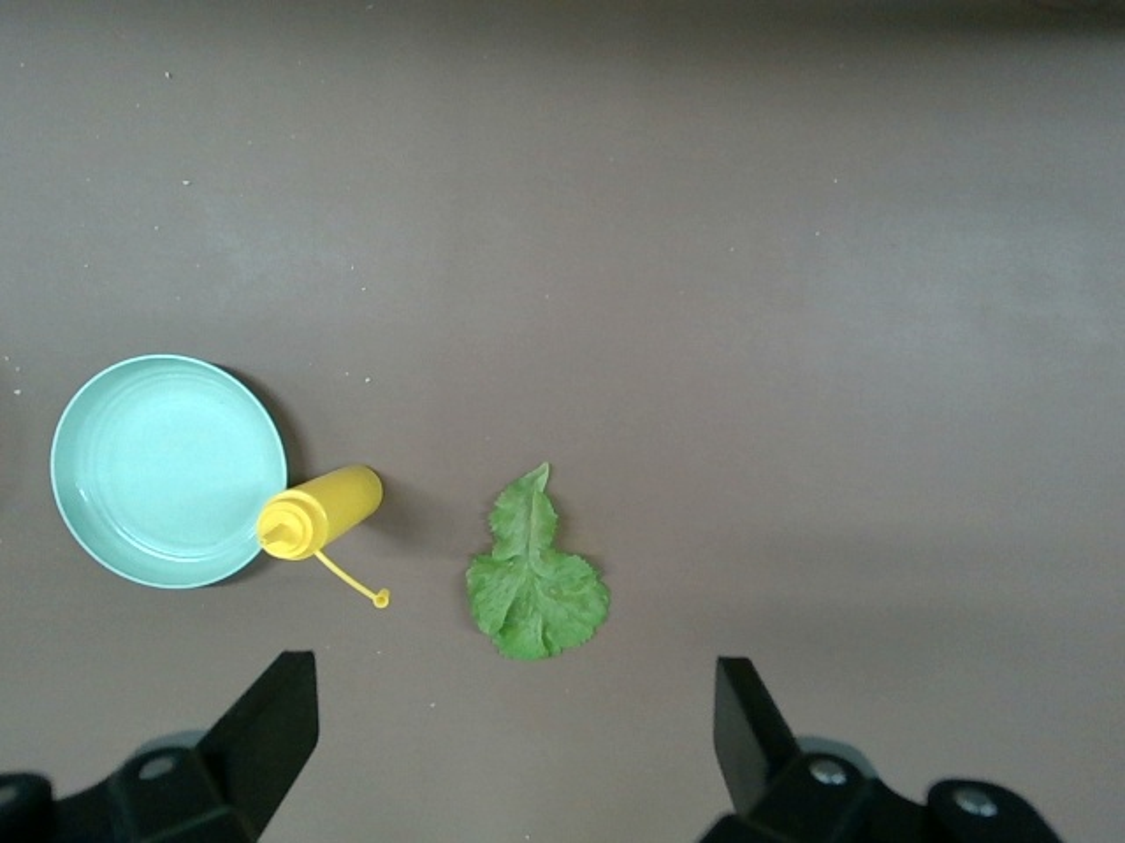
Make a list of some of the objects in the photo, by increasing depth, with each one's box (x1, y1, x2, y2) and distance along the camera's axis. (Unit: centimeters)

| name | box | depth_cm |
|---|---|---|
| yellow squeeze bottle | [257, 465, 390, 608] | 43.9 |
| turquoise plate | [51, 355, 287, 588] | 58.4 |
| green leaf | [466, 464, 610, 660] | 58.9 |

